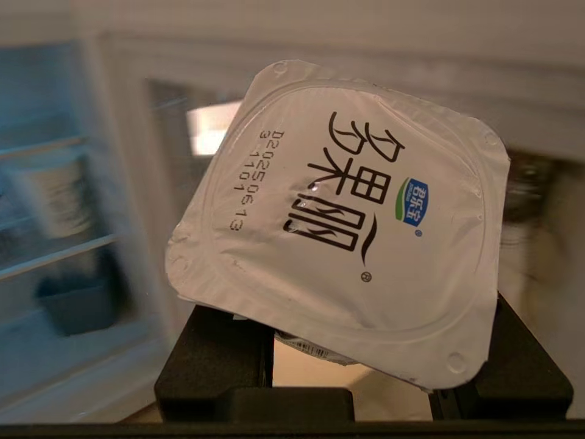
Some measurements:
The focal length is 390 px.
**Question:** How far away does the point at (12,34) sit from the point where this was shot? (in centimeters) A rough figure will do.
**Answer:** 28 cm

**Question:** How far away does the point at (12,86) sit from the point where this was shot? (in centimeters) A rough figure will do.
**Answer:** 46 cm

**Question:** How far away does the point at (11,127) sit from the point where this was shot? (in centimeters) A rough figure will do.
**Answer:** 47 cm

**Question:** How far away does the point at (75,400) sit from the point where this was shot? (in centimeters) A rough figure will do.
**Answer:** 46 cm

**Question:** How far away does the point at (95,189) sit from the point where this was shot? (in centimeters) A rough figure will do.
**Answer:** 45 cm

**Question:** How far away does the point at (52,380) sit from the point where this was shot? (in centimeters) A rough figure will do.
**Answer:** 48 cm

